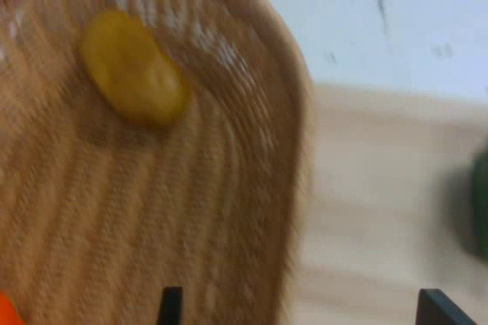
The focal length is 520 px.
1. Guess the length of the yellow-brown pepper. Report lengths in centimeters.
8.9 cm.
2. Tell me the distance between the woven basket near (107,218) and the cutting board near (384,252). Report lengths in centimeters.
19.1 cm.
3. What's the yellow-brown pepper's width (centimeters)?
4.9 cm.
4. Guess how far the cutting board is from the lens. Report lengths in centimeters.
35.3 cm.
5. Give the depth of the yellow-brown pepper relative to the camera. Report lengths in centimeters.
34.3 cm.
